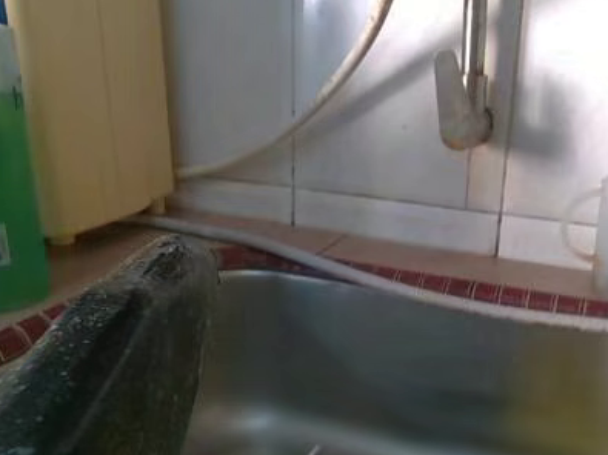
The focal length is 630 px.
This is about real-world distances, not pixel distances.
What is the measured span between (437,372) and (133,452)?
1.339 ft

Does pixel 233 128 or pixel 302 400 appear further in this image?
pixel 233 128

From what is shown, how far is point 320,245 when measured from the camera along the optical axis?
1.740ft

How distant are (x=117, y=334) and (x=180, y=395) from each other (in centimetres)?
1.9

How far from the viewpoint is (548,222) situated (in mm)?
476

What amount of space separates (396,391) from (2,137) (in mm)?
316

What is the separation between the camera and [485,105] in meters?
0.46

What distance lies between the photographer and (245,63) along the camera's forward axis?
22.17 inches

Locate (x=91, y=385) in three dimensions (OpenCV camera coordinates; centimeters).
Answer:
(-2.1, 1.6, 6.4)

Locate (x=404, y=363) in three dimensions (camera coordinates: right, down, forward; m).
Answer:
(0.076, 0.102, 0.462)

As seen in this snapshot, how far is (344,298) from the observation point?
0.47m

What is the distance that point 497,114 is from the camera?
1.555ft

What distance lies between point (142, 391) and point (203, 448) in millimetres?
458

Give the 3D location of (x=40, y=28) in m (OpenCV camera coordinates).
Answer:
(-0.176, -0.134, 0.439)

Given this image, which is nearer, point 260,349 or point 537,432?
point 537,432

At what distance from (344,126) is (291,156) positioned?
5.9 cm

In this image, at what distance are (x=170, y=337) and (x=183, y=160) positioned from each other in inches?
21.62

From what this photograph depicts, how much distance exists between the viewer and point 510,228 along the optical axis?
1.611 feet

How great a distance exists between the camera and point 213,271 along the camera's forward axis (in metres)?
0.10

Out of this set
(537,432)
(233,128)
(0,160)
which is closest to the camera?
(0,160)

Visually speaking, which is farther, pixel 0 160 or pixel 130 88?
pixel 130 88

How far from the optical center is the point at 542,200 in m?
0.47

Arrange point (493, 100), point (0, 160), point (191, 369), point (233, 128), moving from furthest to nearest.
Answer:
point (233, 128), point (493, 100), point (0, 160), point (191, 369)
